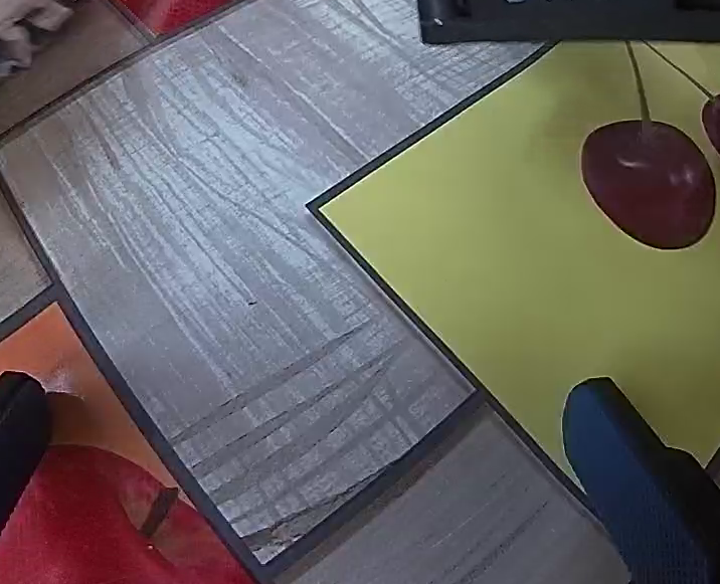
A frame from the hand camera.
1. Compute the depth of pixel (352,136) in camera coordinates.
14.2 centimetres
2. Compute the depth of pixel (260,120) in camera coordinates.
14.3 centimetres
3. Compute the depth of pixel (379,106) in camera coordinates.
14.6 centimetres
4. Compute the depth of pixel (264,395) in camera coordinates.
11.5 centimetres
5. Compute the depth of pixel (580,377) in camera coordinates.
12.0 centimetres
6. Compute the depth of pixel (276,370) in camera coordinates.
11.7 centimetres
